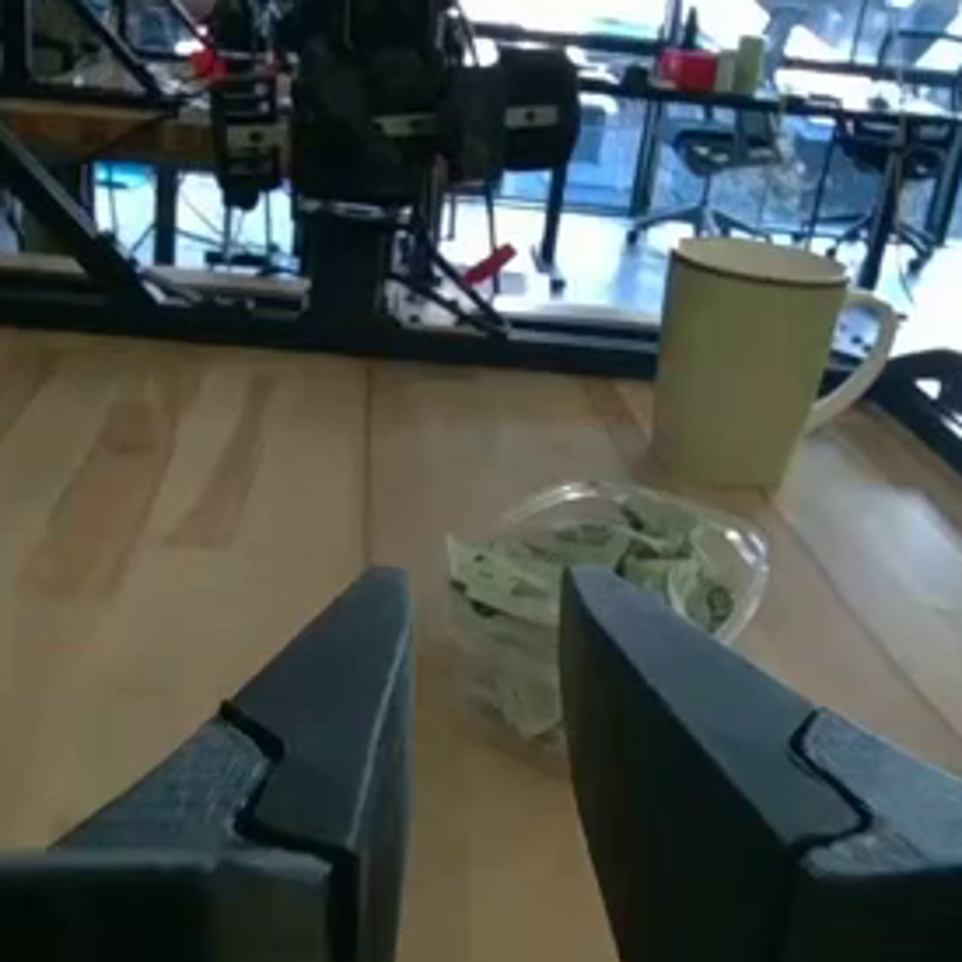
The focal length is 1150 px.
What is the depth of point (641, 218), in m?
4.542
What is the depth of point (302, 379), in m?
0.705
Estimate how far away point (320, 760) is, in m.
0.068
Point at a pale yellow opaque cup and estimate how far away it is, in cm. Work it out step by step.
Position in the image: (764, 299)
Opposite edges: (756, 483), (789, 251)
Size in pixels = sqrt((789 - 756)**2 + (483 - 251)**2) = 234 px
Physical size ~ 12.5 cm
Depth = focal length * physical size / size in pixels = 1150 * 12.5 / 234 = 61.4 cm
